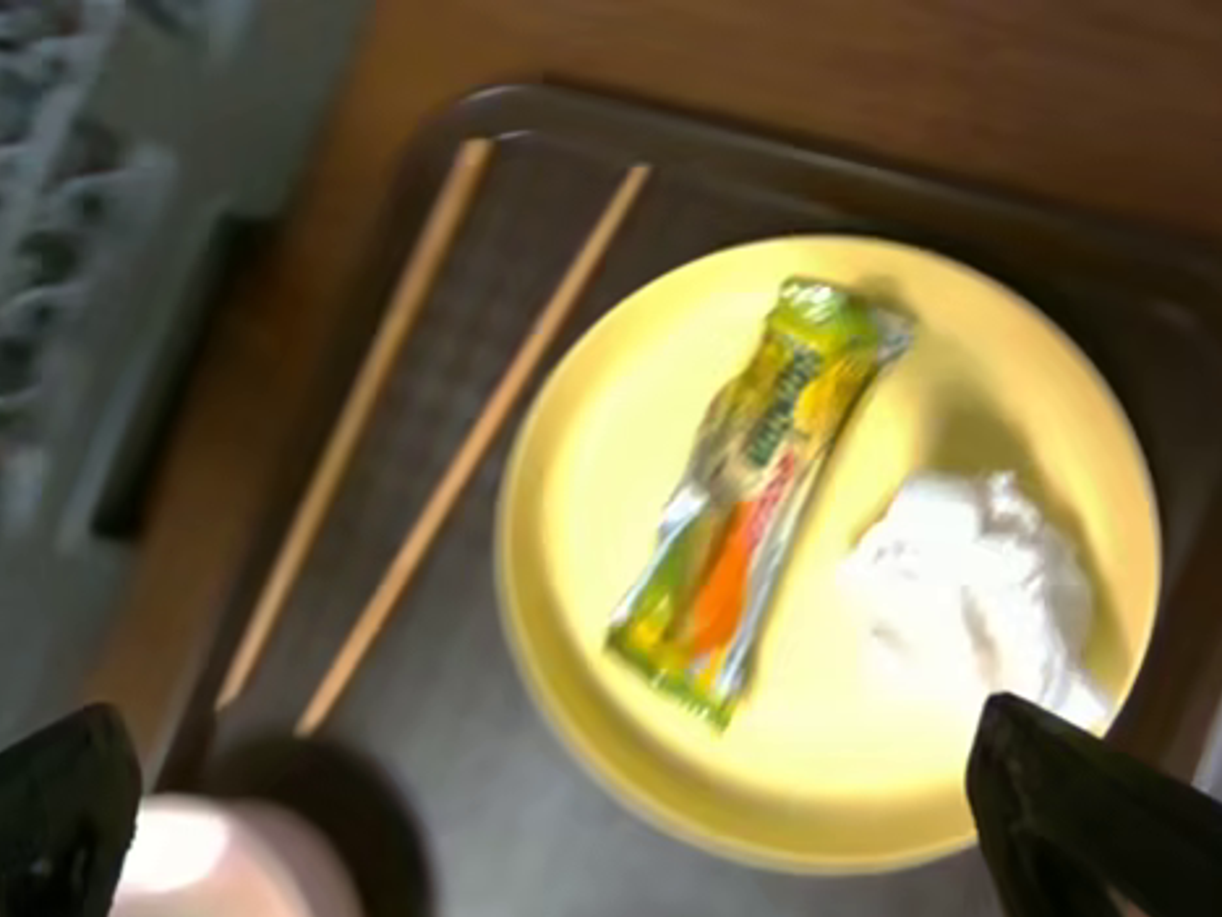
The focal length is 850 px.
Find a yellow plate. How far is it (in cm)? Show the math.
Pixel: (818, 792)
Opposite edges: (589, 767), (1053, 327)
Apparent span = √((1053 - 589)² + (767 - 327)²) = 639 px
Physical span ≈ 18.8 cm
Depth = focal length · physical span / apparent span = 850 · 18.8 / 639 = 25.0 cm
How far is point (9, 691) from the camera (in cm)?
33.6
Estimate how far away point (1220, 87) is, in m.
0.245
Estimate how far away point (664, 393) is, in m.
0.286
